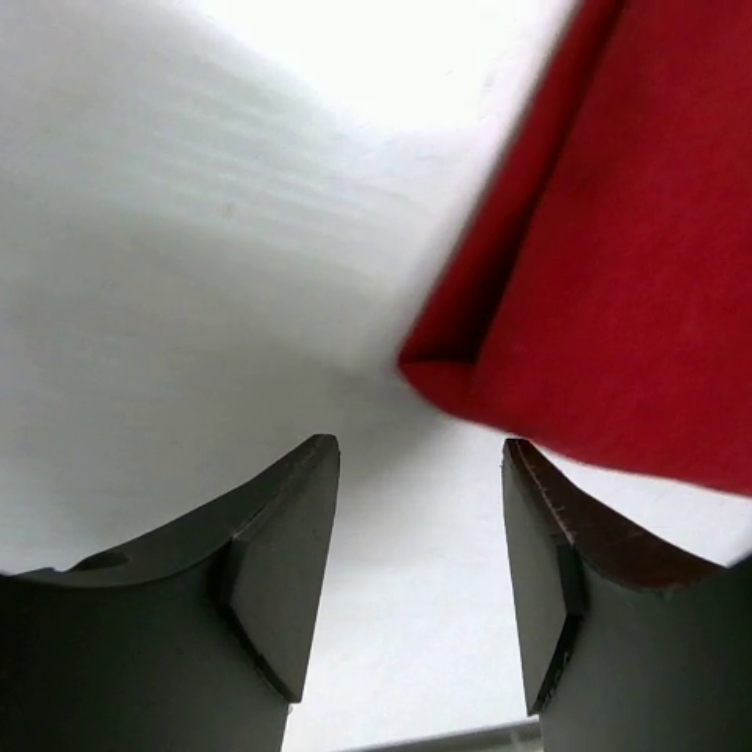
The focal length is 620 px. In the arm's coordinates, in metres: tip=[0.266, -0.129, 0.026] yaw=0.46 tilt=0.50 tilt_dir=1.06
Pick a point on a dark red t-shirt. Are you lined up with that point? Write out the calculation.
Dark red t-shirt: pixel (732, 235)
Going straight down, the gripper lands at: (393, 412)
Offset right in the picture ≈ 0.093 m
Offset up in the picture ≈ 0.037 m
Picture right, in the arm's axes = (cos(yaw), sin(yaw)) = (cos(0.46), sin(0.46)) = (0.896, 0.444)
Picture up, in the arm's axes = (-sin(yaw), cos(yaw)) = (-0.444, 0.896)
Move = offset right * picture right + offset up * picture up = 0.093 * (0.896, 0.444) + 0.037 * (-0.444, 0.896) = (0.067, 0.074) m
Target = tip + move = (0.266, -0.129) + (0.067, 0.074) = (0.333, -0.055) m
Distance to move = sqrt(0.067^2 + 0.074^2) = 0.100 m
Lined up (within 0.02 m)? 0.100 >= 0.02, so no
